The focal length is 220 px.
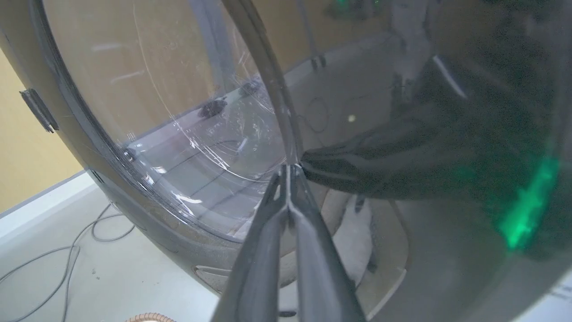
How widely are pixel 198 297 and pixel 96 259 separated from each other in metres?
0.376

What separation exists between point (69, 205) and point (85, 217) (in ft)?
0.438

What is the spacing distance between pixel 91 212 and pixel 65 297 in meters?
0.329

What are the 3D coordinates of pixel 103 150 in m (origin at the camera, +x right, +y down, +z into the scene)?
(-0.271, -0.016, 0.313)

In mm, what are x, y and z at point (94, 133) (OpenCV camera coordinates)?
(-279, -39, 306)

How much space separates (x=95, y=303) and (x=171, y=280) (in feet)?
0.648

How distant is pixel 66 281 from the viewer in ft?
1.903

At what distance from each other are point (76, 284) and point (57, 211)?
407mm

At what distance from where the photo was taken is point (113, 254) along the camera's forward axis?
0.640m

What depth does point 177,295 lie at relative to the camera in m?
0.534

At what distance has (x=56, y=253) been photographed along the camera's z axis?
651mm

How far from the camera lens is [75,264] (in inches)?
24.47

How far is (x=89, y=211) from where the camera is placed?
788mm

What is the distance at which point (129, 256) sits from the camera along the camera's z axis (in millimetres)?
631

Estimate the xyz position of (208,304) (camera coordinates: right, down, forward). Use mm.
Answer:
(-188, 347, 517)

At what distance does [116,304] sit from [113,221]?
318mm

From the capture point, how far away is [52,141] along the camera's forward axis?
2.515 ft

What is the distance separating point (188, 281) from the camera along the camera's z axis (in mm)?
561
